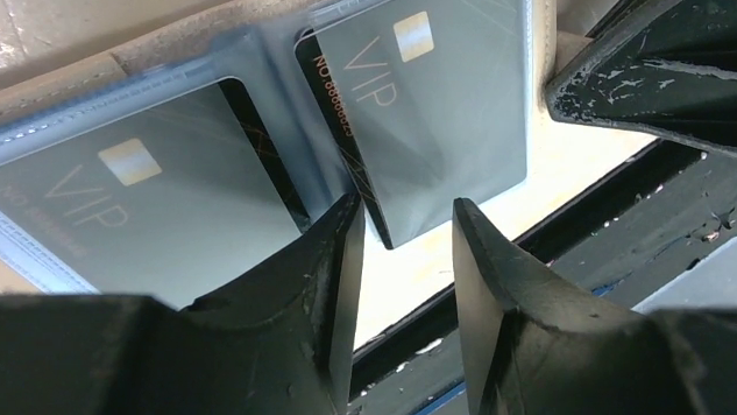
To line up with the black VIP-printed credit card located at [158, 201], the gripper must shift left.
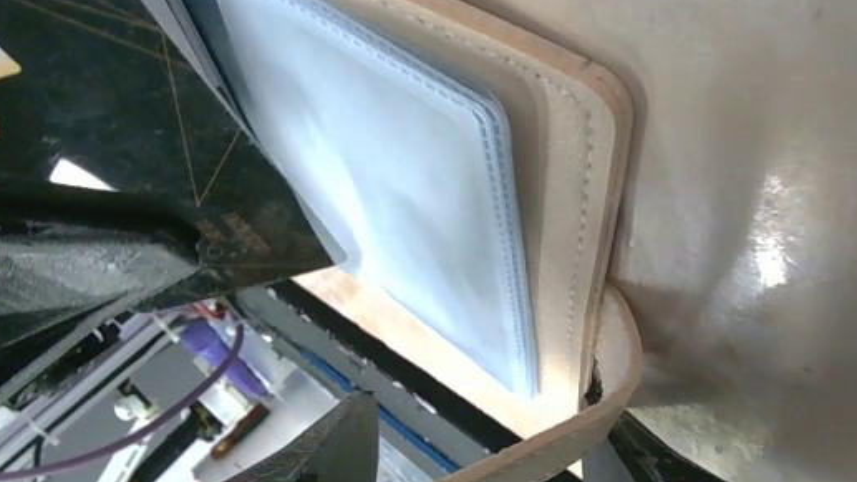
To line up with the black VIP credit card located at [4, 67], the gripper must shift left.
